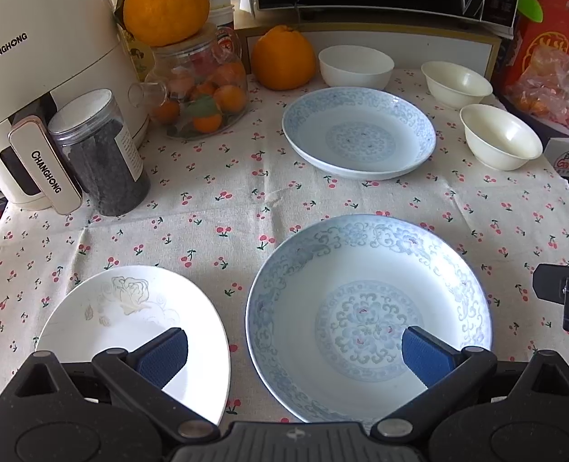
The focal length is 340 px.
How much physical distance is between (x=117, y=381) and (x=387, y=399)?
0.19 m

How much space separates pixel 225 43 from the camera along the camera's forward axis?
1.422 ft

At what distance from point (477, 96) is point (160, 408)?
500 millimetres

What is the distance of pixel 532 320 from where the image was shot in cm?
22.7

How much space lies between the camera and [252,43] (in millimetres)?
498

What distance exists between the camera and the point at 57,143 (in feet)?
0.83

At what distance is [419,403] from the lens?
0.06 m

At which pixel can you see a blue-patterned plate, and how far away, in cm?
(365, 311), 24.4 cm

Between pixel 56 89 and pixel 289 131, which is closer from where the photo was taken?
pixel 56 89

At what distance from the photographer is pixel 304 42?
427 millimetres

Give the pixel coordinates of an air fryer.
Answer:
[25, 79]

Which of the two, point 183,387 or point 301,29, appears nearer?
point 183,387

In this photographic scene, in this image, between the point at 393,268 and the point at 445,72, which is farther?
the point at 445,72

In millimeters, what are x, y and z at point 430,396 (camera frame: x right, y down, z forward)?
(34, 38, 66)

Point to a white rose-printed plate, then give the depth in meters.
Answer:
(129, 324), 0.252 meters

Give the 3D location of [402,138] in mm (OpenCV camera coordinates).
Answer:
(141, -113, 378)

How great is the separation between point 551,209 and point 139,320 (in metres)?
0.45

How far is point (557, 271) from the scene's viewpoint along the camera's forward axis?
0.13m

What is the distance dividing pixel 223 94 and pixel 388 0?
295mm

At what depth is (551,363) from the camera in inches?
2.70

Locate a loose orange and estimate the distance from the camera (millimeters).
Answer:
[281, 59], 424 millimeters

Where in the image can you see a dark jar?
[101, 156]
